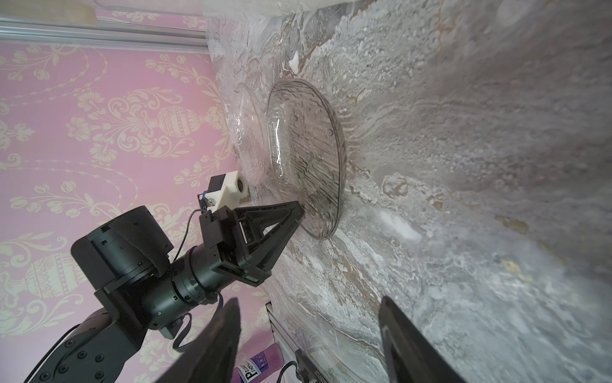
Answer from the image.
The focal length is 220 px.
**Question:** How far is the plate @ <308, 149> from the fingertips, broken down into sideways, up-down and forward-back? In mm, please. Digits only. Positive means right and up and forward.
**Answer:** +3, +16, +165

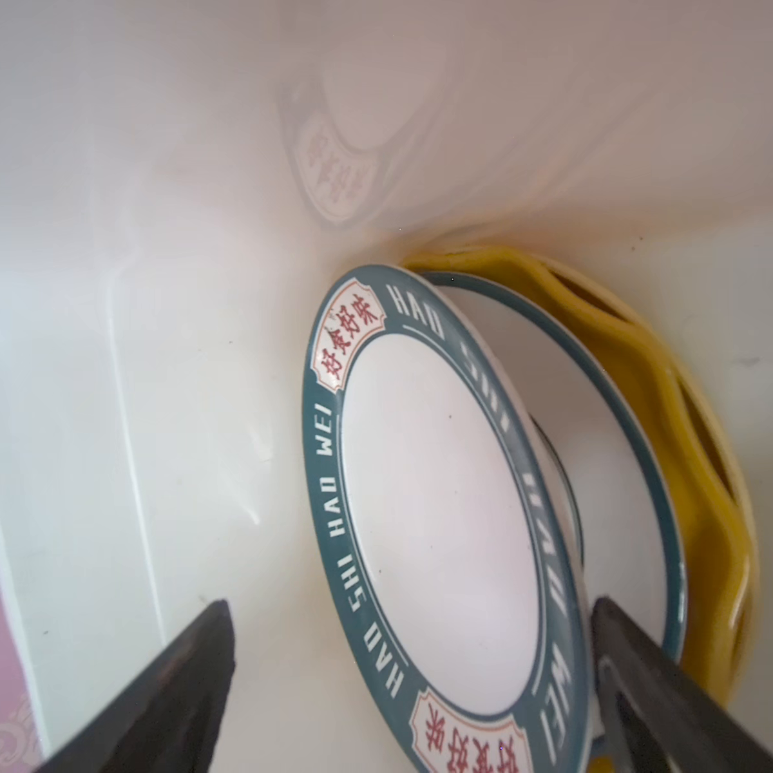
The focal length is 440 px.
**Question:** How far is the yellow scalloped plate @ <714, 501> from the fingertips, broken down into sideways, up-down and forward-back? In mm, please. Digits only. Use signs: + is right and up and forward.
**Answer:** +80, +11, +23

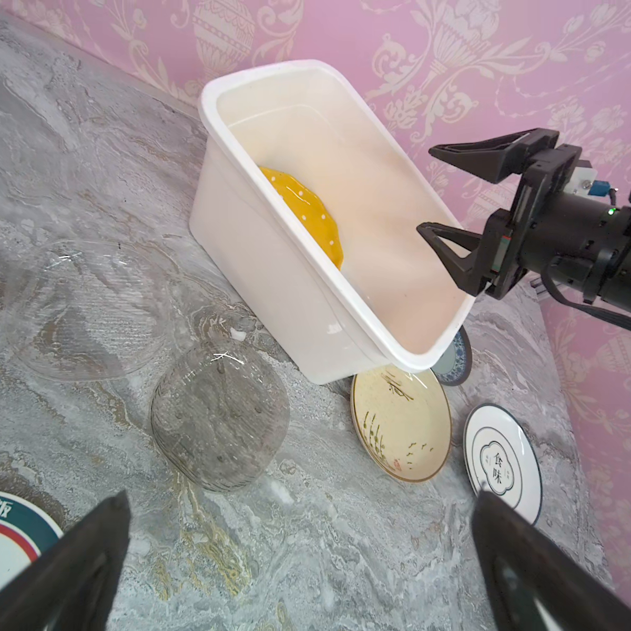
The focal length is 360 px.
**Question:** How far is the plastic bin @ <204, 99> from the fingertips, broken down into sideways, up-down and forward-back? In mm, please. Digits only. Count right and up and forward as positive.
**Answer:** -83, +103, +305

